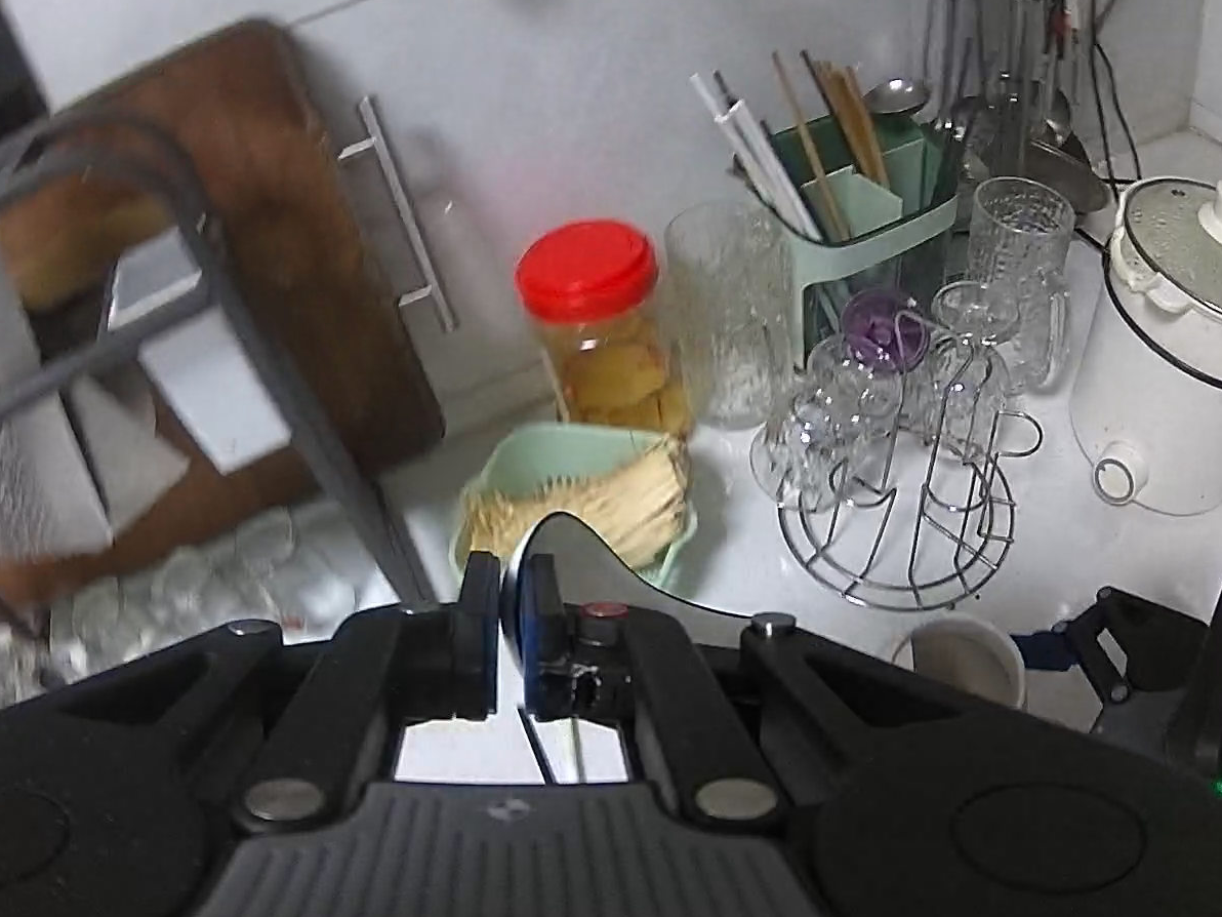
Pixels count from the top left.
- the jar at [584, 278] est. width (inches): 2.9
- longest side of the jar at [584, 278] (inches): 5.5
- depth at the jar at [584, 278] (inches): 18.3
